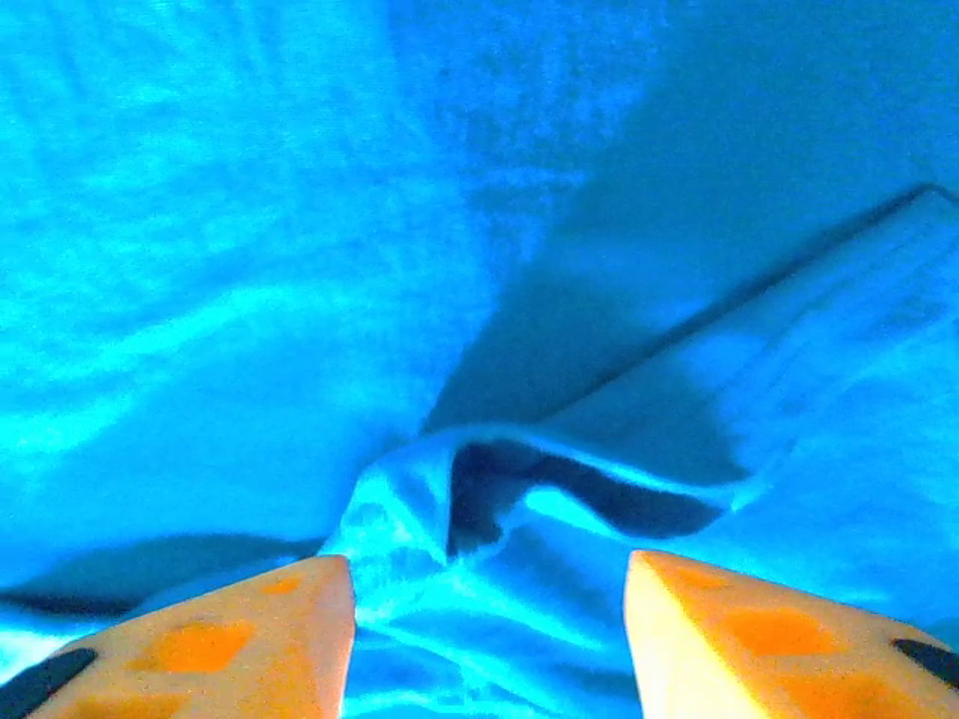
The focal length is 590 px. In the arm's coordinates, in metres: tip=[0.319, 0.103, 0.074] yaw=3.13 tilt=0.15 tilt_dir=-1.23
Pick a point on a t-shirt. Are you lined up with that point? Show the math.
T-shirt: pixel (450, 493)
Where the gripper would land: (498, 452)
Gap right in the picture ≈ -0.011 m
Gap up in the picture ≈ -0.008 m
Picture right, in the arm's axes = (cos(yaw), sin(yaw)) = (cos(3.13), sin(3.13)) = (-1.000, 0.012)
Picture up, in the arm's axes = (-sin(yaw), cos(yaw)) = (-0.012, -1.000)
Move = gap right × picture right + gap up × picture up = -0.011 × (-1.000, 0.012) + (-0.008) × (-0.012, -1.000) = (0.011, 0.008) m
New position = tip + move = (0.319, 0.103) + (0.011, 0.008) = (0.330, 0.111) m
Distance to move = √(0.011² + 0.008²) = 0.014 m
Lined up (within 0.02 m)? 0.014 < 0.02, so yes
